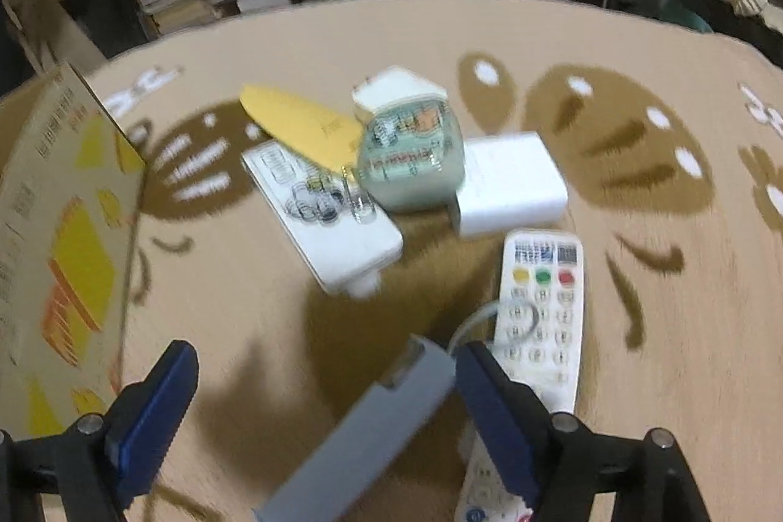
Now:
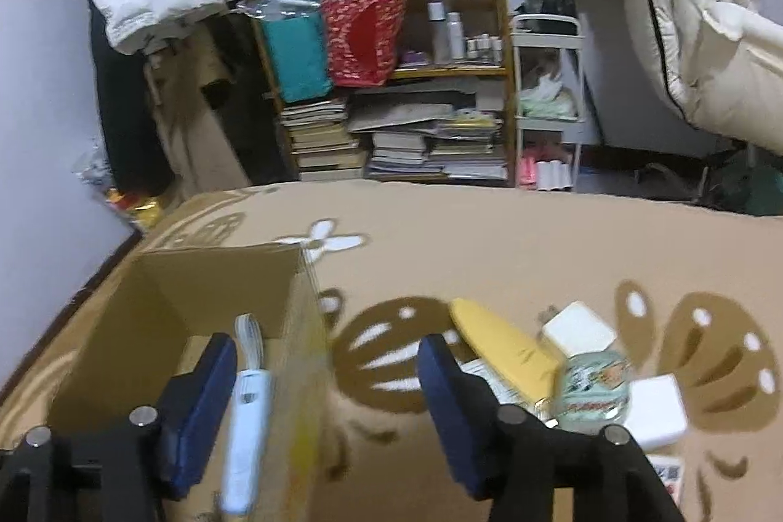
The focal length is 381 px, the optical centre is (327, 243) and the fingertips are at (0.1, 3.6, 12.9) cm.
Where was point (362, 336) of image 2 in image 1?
[166, 154]
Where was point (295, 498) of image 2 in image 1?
[68, 320]
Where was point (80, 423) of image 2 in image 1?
out of view
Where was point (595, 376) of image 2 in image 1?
[404, 127]
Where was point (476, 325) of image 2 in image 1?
[268, 109]
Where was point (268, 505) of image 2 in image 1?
[7, 317]
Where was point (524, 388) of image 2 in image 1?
[322, 160]
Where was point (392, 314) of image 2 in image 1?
[195, 125]
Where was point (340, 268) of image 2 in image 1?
[155, 102]
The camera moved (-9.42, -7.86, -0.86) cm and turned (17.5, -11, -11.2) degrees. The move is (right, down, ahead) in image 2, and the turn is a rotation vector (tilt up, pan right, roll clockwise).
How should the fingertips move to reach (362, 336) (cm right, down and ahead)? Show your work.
Match in image 1: (166, 154)
Lens distortion: too large to triangulate
Estimated depth ≈ 31.7 cm
Right of the camera ≈ 3.0 cm
Down from the camera ≈ 7.9 cm
Offset = (right, down, depth) − fingertips = (3.0, 7.9, 31.7) − (0.1, 3.6, 12.9) = (2.9, 4.3, 18.8) cm
If I closed now, would that point be between the fingertips? no
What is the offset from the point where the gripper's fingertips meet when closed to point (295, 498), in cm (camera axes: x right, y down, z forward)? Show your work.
Match in image 1: (68, 320)
Lens distortion: too large to triangulate
Estimated depth ≈ 18.6 cm
Right of the camera ≈ -1.9 cm
Down from the camera ≈ 15.0 cm
Offset = (right, down, depth) − fingertips = (-1.9, 15.0, 18.6) − (0.1, 3.6, 12.9) = (-2.0, 11.4, 5.7) cm
If I closed now, would that point be between the fingertips? no
